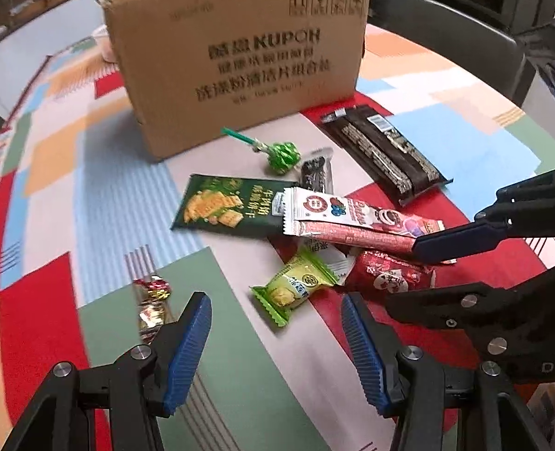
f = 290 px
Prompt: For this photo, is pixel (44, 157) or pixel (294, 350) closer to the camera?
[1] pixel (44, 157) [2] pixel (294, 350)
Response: 2

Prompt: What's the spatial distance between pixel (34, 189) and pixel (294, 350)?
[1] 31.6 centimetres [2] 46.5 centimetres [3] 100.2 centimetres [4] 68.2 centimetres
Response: 1

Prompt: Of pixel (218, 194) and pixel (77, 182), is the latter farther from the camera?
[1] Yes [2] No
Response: 1

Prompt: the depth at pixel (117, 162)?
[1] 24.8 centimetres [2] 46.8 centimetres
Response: 1

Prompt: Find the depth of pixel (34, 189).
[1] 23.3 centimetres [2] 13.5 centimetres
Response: 1

